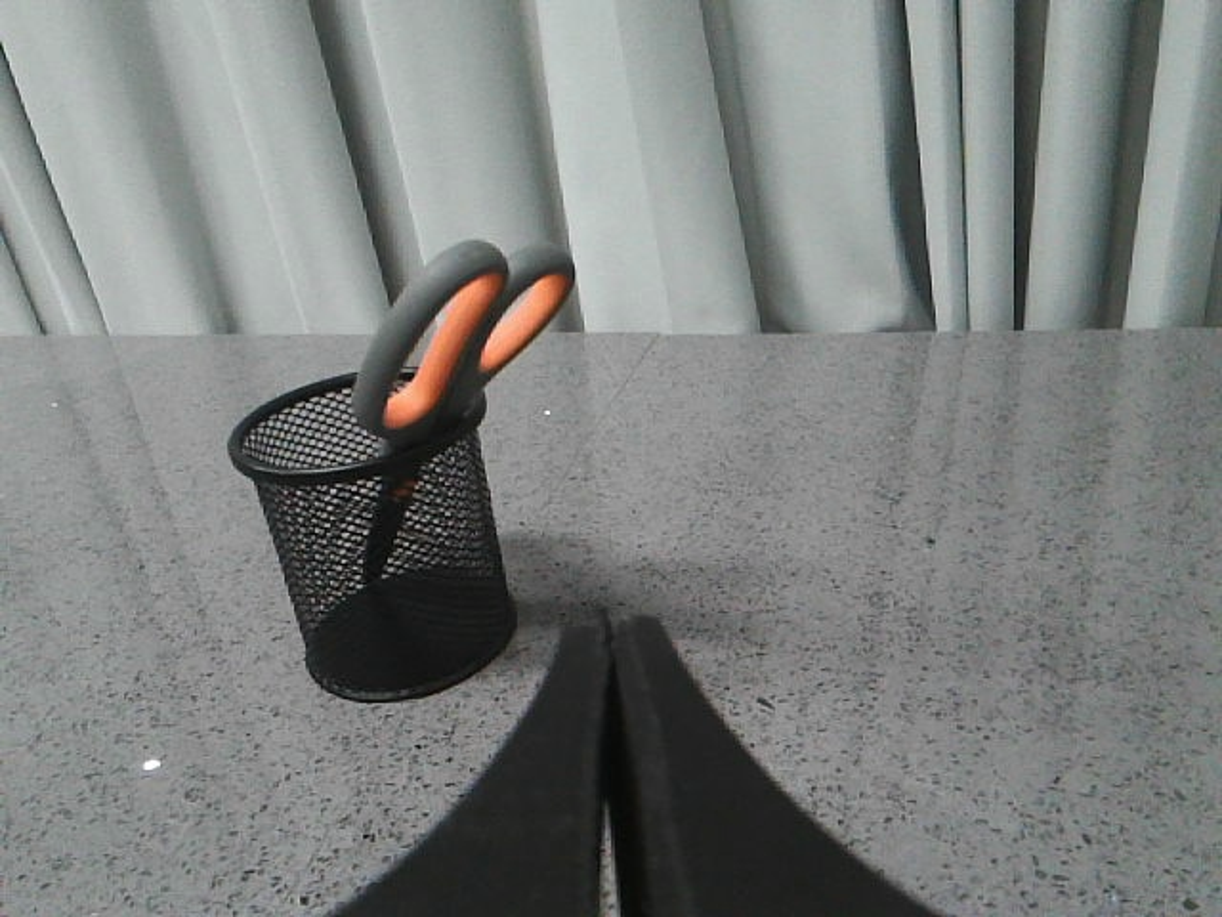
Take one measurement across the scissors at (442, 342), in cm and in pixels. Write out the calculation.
Real size: about 7.4 cm
Endpoints: (367, 427), (530, 245)
Size in the image = sqrt((530 - 367)^2 + (427 - 245)^2) = 244 px
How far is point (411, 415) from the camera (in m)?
0.29
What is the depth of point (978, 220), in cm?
59.8
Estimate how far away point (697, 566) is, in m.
0.40
